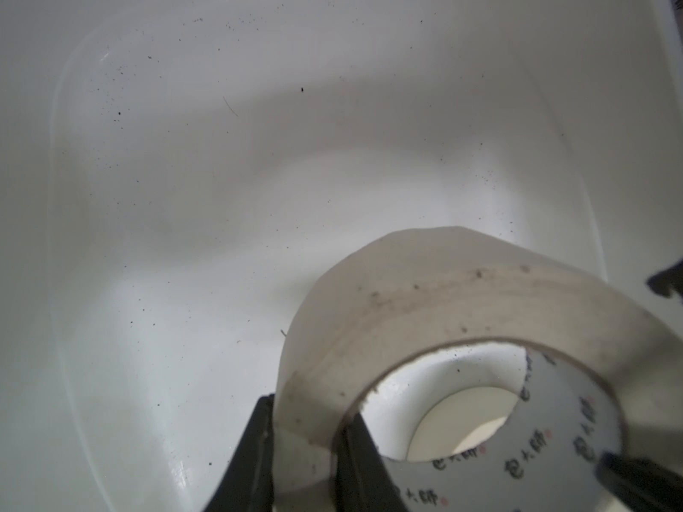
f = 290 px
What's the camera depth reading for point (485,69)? It's about 8.3 inches away.
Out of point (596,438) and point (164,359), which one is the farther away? Point (164,359) is further away.
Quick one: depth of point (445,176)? Approximately 8.4 inches.
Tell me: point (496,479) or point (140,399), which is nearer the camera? Looks like point (496,479).
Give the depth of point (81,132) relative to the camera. Point (81,132) sits about 6.6 inches away.
